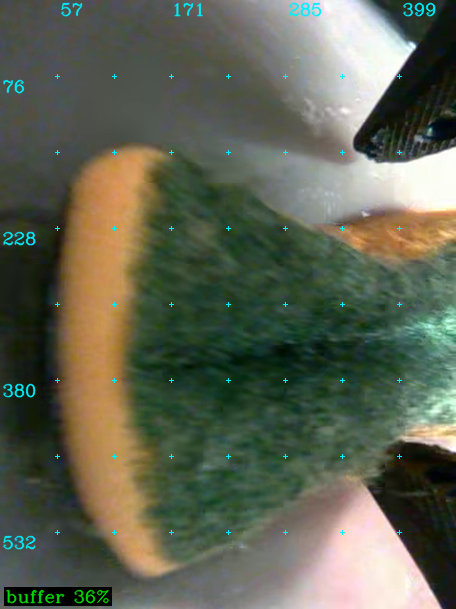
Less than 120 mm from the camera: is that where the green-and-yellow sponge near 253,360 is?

Yep

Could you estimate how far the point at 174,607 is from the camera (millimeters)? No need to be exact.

Roughly 68 mm

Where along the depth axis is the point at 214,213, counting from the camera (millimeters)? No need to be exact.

Roughly 61 mm

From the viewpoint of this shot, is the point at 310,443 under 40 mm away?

Nope

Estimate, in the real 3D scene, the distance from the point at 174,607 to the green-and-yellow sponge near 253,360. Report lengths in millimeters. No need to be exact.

Roughly 44 mm

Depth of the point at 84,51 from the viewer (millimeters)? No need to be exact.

Roughly 71 mm

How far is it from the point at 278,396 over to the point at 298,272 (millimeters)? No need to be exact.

Roughly 20 mm

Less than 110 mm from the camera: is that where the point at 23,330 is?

Yep

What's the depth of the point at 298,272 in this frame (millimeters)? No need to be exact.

Roughly 65 mm

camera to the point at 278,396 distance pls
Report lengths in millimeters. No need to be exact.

Roughly 62 mm

